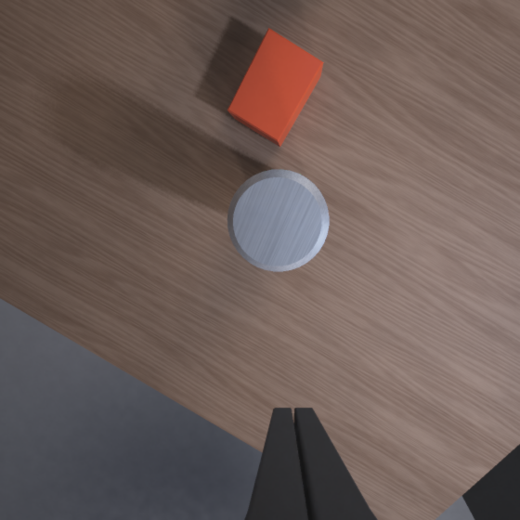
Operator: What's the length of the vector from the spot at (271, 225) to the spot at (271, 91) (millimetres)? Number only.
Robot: 139
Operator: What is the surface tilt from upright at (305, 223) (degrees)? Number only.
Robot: 90
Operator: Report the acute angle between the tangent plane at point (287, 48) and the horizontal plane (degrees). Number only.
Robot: 1
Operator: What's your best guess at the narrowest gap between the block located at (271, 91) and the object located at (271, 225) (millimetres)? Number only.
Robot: 28
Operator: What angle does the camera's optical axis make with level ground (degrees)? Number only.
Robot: 75
